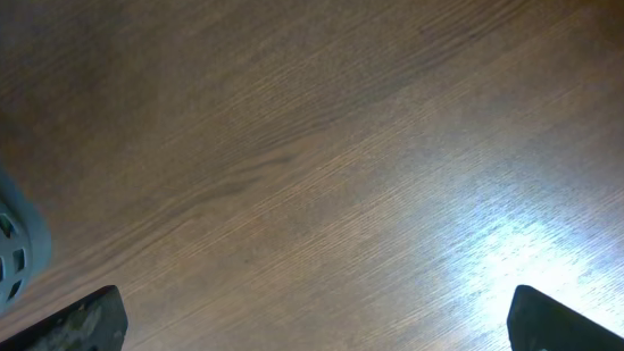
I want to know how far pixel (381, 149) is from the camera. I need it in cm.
~32.6 centimeters
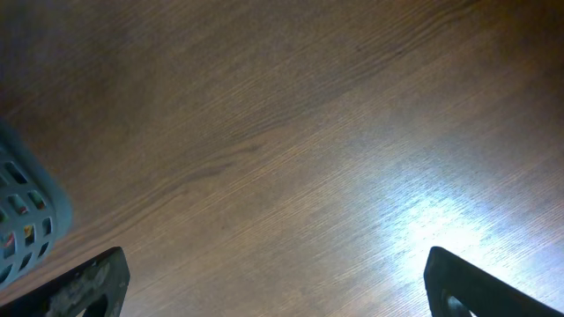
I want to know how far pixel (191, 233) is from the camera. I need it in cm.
~33.5 centimeters
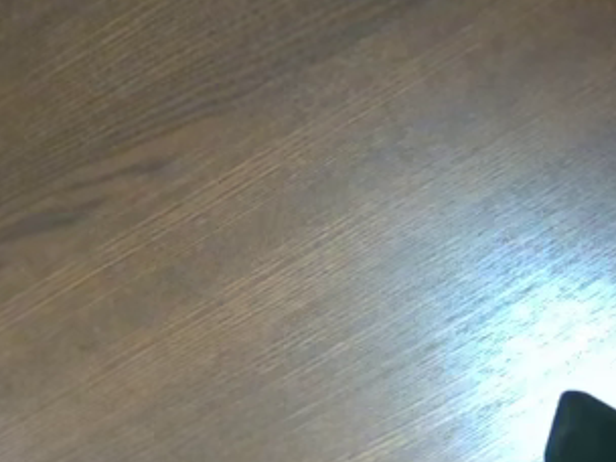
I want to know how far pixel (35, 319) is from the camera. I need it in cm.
~32.0 centimeters
